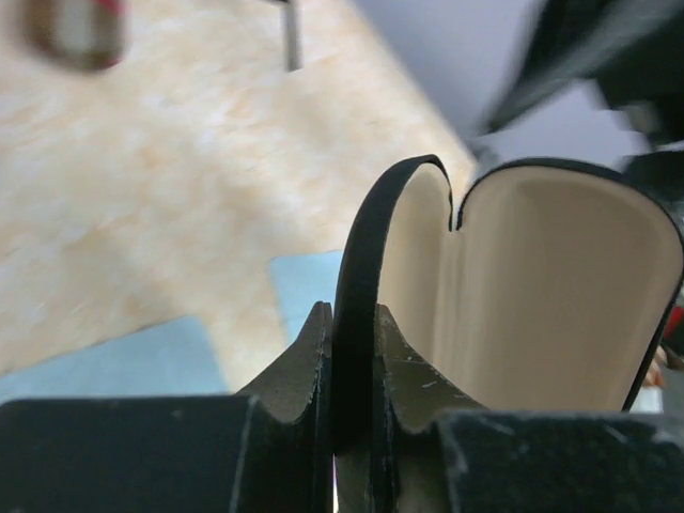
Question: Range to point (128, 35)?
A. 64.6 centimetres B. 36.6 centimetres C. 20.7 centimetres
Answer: B.

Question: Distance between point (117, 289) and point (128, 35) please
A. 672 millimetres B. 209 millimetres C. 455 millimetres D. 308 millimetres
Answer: B.

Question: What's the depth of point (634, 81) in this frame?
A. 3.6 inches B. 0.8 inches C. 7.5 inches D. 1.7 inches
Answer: C.

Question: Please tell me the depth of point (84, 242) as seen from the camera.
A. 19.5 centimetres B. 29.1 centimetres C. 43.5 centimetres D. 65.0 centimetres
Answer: B.

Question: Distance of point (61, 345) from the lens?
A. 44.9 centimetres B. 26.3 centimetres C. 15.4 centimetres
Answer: B.

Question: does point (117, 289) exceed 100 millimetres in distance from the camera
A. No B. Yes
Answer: B.

